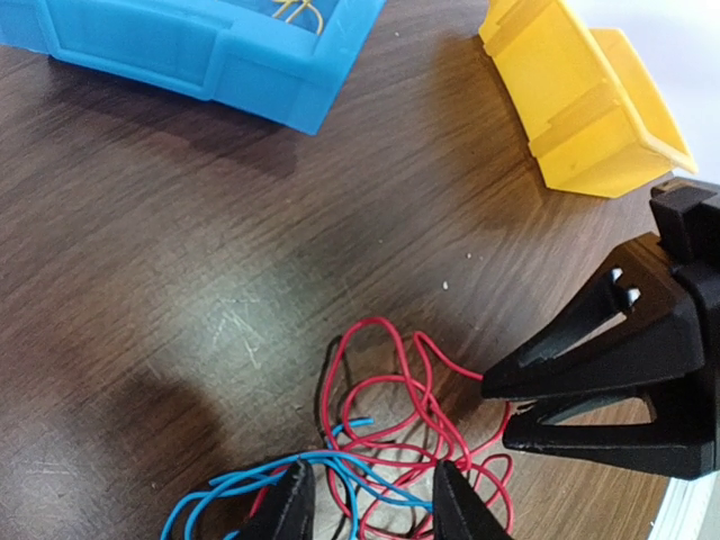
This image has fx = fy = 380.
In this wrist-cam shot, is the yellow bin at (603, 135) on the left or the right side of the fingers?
Right, that's it.
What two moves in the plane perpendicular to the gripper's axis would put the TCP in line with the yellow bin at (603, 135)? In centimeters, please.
The sideways and vertical offset from the gripper's axis to the yellow bin at (603, 135) is 12.6 centimeters to the right and 8.9 centimeters up.
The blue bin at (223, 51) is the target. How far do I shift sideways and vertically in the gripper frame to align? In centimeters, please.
The alignment correction needed for the blue bin at (223, 51) in gripper coordinates is 4.6 centimeters to the left and 11.1 centimeters up.
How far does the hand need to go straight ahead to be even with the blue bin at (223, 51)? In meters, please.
About 0.051 meters.
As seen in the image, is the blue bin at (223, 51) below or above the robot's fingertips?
In the image, the blue bin at (223, 51) is above the robot's fingertips.
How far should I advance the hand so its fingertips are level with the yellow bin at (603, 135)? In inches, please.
5.0 inches in the pointing direction.
